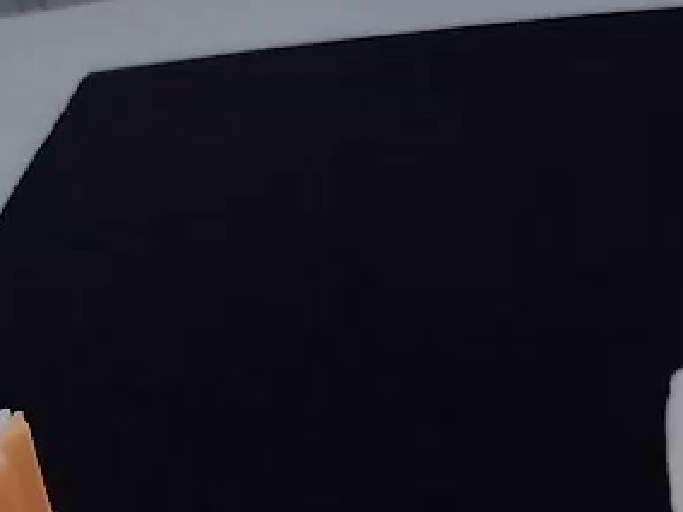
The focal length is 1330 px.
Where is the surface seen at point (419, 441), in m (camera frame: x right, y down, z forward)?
(0.027, 0.066, 0.468)

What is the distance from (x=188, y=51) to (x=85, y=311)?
39.4 centimetres

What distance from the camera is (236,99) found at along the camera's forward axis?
80.0cm

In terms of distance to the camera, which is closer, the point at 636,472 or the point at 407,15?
the point at 636,472

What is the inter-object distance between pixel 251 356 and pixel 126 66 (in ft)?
1.518

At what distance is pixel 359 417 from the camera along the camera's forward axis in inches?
19.14

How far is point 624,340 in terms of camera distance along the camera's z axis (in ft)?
1.650

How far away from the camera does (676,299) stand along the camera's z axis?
0.523 meters

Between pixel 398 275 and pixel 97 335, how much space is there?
136 mm

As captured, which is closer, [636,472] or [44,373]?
[636,472]

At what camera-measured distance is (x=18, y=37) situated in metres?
1.070

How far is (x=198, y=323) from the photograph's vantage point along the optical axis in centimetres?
56.5

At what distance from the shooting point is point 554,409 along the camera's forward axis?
0.472 metres

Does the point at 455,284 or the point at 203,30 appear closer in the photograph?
the point at 455,284

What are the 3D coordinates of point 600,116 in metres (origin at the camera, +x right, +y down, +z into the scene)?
(0.138, -0.075, 0.702)

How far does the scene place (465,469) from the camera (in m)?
0.449

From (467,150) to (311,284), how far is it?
14.8cm

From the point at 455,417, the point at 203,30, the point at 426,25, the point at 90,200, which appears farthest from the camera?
the point at 203,30

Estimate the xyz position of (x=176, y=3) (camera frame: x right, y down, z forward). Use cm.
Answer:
(-14.1, -20.6, 107.0)

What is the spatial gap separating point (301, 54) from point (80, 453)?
1.398 feet

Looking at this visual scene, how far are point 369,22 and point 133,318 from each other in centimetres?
42.8

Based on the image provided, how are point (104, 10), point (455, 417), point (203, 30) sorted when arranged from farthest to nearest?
1. point (104, 10)
2. point (203, 30)
3. point (455, 417)

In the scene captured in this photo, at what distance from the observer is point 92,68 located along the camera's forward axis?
956 millimetres
